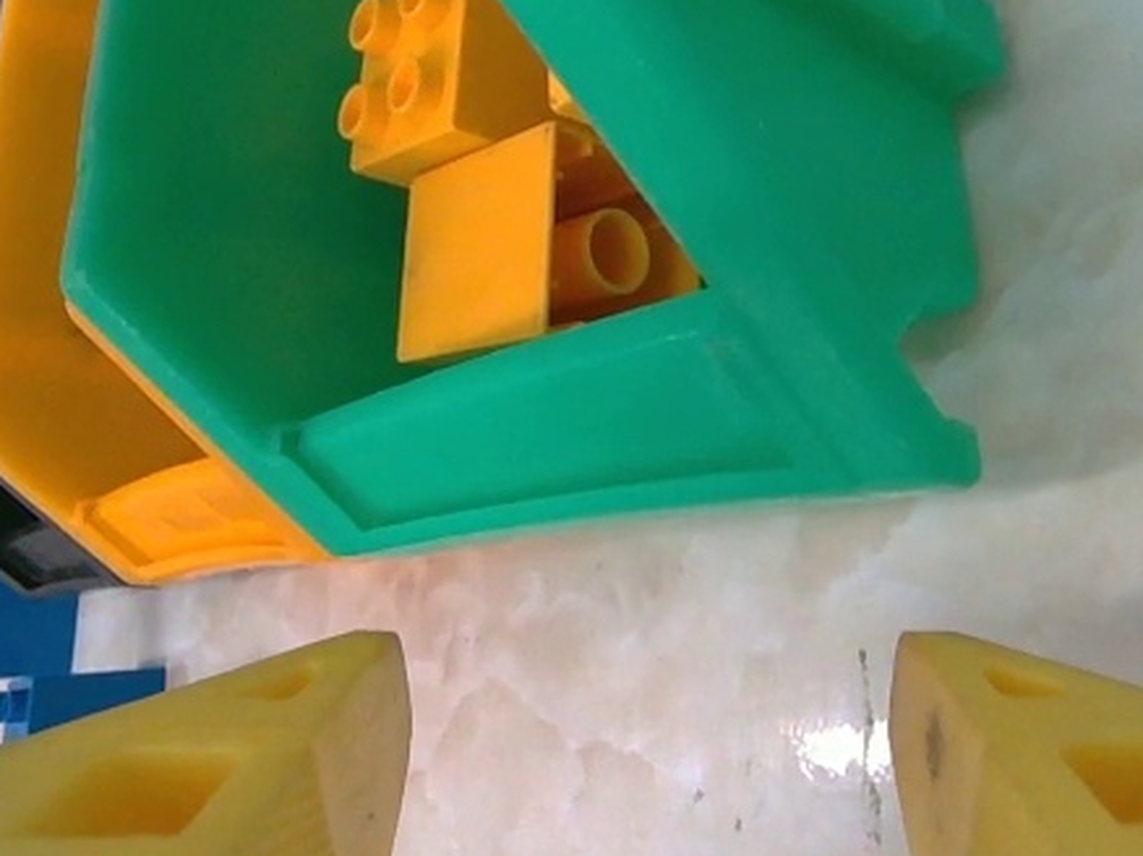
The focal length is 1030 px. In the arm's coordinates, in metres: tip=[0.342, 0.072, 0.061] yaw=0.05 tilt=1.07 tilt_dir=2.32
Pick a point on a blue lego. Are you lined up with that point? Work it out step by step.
Blue lego: pixel (22, 635)
Going straight down, the gripper lands at: (965, 659)
Offset right in the picture ≈ -0.405 m
Offset up in the picture ≈ -0.007 m, after correcting for the viewing angle (in raw pixels, the point is above the landing spot)
Picture right, in the arm's axes = (cos(yaw), sin(yaw)) = (cos(0.05), sin(0.05)) = (0.999, 0.050)
Picture up, in the arm's axes = (-sin(yaw), cos(yaw)) = (-0.050, 0.999)
Move = offset right × picture right + offset up × picture up = -0.405 × (0.999, 0.050) + (-0.007) × (-0.050, 0.999) = (-0.404, -0.027) m
Target = tip + move = (0.342, 0.072) + (-0.404, -0.027) = (-0.062, 0.045) m
Distance to move = √((-0.404)² + (-0.027)²) = 0.405 m
Lined up (within 0.02 m)? 0.405 ≥ 0.02, so no
